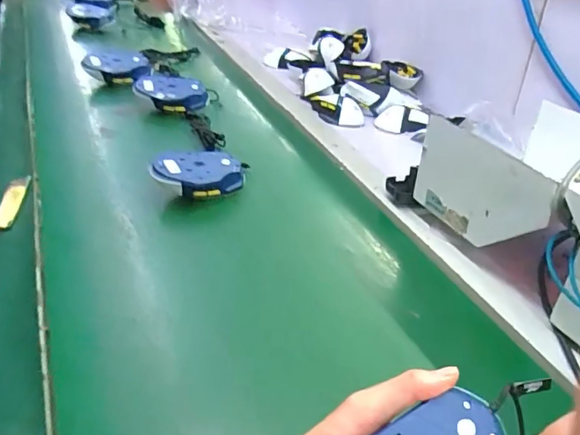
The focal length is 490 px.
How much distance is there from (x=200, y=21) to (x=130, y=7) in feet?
0.644

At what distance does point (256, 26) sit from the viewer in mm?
1571

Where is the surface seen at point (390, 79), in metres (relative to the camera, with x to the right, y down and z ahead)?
(0.210, -0.286, 1.006)

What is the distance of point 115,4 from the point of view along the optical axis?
1.577 m

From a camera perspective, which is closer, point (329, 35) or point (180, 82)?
point (180, 82)

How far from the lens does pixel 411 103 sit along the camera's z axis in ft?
3.087

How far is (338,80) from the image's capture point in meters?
1.006

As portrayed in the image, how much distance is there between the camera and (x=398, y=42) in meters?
1.478

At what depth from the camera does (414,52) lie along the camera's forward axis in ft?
4.753

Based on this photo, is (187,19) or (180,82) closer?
(180,82)

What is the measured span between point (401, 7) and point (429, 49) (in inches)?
5.53

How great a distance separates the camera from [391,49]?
1.513 m

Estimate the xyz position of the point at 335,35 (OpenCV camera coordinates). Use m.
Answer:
(0.121, -0.463, 1.261)

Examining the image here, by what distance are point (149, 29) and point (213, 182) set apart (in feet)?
3.015

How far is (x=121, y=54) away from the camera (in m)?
1.076

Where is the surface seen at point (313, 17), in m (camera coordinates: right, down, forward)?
(0.093, -0.712, 1.777)

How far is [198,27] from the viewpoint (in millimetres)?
1510

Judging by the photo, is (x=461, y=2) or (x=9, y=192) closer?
(x=9, y=192)

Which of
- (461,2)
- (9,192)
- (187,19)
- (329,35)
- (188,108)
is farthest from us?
(187,19)

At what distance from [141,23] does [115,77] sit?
55.1 cm

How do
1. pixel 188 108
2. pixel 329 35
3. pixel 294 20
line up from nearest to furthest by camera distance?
pixel 188 108, pixel 329 35, pixel 294 20

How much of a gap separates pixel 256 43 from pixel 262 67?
32.4 cm

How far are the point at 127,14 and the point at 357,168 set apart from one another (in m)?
1.018
